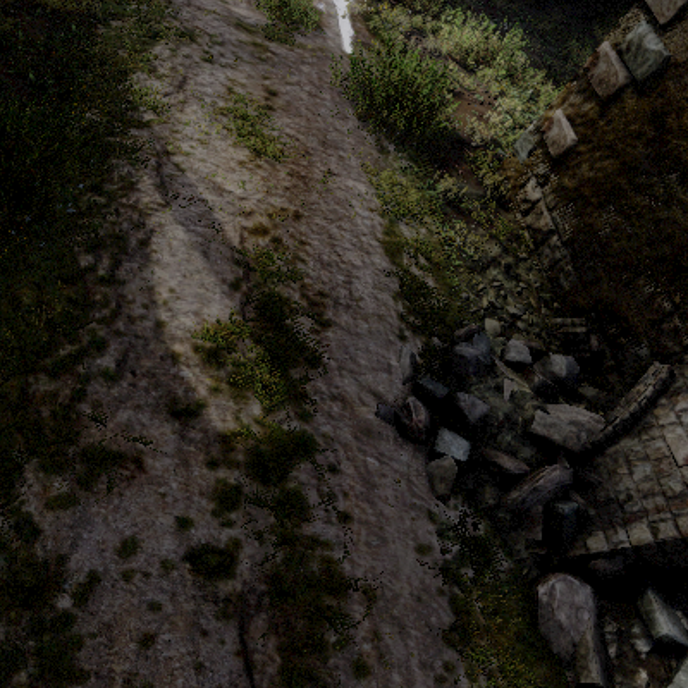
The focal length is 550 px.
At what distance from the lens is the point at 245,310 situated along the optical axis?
17.1ft

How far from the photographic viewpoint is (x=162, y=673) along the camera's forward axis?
11.0 ft

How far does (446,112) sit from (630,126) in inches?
117

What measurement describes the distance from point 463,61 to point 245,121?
6.42 m

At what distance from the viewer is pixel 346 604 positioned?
407 cm

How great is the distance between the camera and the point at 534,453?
5311 mm

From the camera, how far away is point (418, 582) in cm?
436

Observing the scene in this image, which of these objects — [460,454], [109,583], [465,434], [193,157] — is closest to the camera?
[109,583]

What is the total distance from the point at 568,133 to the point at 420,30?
5635 millimetres

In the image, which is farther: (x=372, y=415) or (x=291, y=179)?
(x=291, y=179)

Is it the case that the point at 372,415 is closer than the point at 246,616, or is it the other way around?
the point at 246,616

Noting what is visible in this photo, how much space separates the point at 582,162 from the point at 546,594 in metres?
5.12

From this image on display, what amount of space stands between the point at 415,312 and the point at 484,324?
1027 millimetres

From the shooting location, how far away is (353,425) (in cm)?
495

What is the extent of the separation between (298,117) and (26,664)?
680 centimetres

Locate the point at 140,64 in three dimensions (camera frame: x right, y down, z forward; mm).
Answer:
(-2658, -3644, 6772)

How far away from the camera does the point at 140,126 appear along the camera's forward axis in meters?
6.18

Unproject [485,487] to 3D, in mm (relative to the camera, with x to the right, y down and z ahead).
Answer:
(1213, 1262, 5127)

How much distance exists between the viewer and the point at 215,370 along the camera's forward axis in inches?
186

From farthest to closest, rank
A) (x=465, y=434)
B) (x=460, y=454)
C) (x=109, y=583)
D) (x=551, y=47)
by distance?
(x=551, y=47) > (x=465, y=434) > (x=460, y=454) > (x=109, y=583)

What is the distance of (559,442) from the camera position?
534cm

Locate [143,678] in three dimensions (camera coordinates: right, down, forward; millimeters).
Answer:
(-1239, 2056, 3290)

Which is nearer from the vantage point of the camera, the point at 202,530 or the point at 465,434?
the point at 202,530
